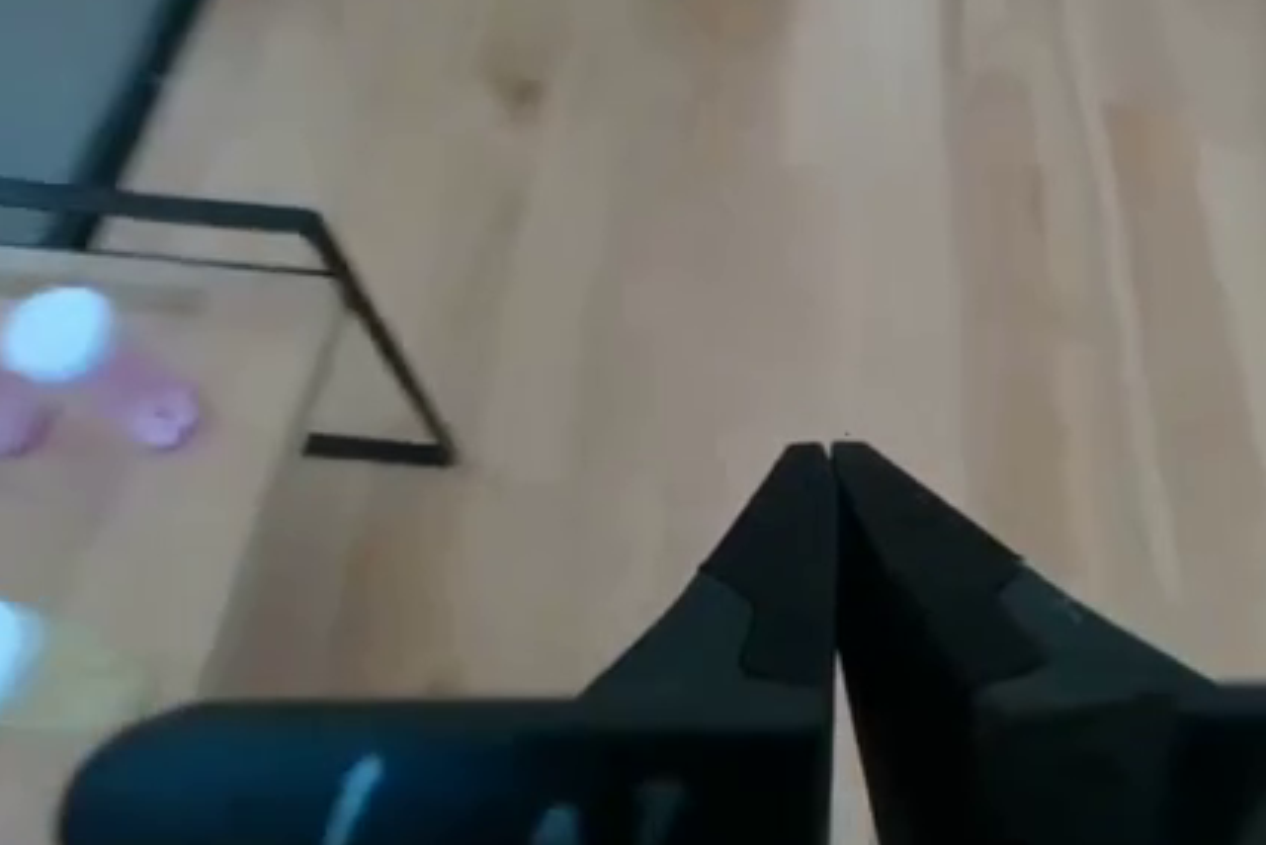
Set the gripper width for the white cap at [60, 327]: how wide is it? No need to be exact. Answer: 3cm
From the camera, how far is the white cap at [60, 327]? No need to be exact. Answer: 26cm
